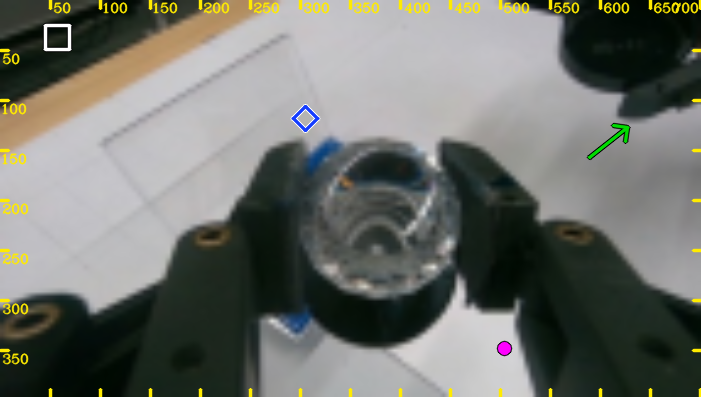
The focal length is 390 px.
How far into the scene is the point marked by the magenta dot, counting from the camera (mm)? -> ~220 mm.
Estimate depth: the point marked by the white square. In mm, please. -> ~1597 mm.
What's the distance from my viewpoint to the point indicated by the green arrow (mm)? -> ~340 mm.
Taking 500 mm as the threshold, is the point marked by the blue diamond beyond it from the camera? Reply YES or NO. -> NO.
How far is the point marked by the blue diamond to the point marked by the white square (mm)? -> ~1842 mm.
